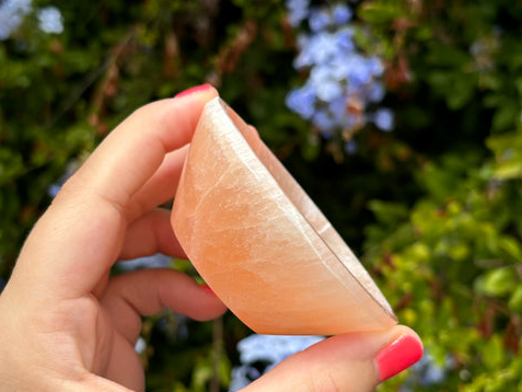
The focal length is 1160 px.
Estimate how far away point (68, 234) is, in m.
0.327
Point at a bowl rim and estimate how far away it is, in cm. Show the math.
Location: (297, 210)
Endpoints: (213, 99), (395, 320)
Size in the image = sqrt((395 - 213)**2 + (320 - 99)**2) = 286 px
True size ~ 7.7 cm
Distance from the camera = focal length * true size / size in the image = 1160 * 7.7 / 286 = 31.2 cm
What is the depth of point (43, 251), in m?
0.325
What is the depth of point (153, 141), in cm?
34.3
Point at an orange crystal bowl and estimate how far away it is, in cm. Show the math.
Location: (266, 238)
Endpoints: (192, 141), (345, 332)
Size in the image = sqrt((345 - 192)**2 + (332 - 141)**2) = 245 px
True size ~ 6.4 cm
Distance from the camera = focal length * true size / size in the image = 1160 * 6.4 / 245 = 30.3 cm
